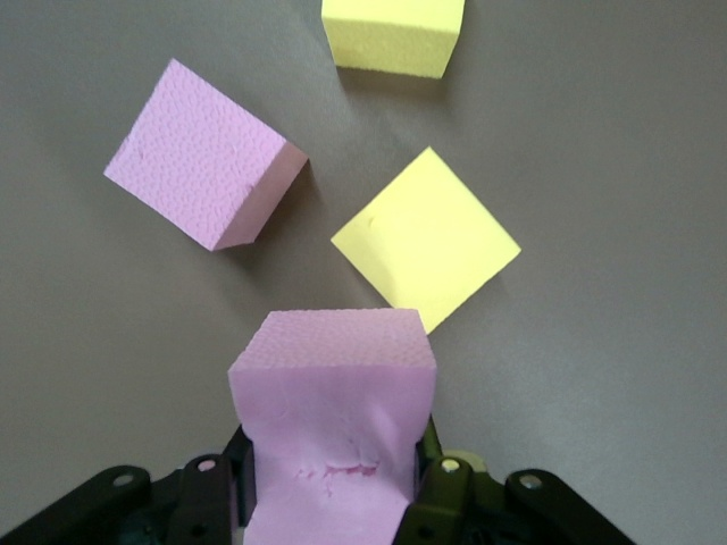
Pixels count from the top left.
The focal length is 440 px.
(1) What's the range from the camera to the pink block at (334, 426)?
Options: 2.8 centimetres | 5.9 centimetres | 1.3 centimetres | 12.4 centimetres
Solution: 12.4 centimetres
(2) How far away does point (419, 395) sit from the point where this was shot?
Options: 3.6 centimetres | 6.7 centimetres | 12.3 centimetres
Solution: 12.3 centimetres
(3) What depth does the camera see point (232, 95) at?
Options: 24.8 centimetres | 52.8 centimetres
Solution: 24.8 centimetres
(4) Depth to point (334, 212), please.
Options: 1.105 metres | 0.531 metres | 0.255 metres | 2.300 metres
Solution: 0.255 metres
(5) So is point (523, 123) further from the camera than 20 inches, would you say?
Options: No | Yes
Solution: No
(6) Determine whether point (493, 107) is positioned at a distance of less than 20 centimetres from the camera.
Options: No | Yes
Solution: No
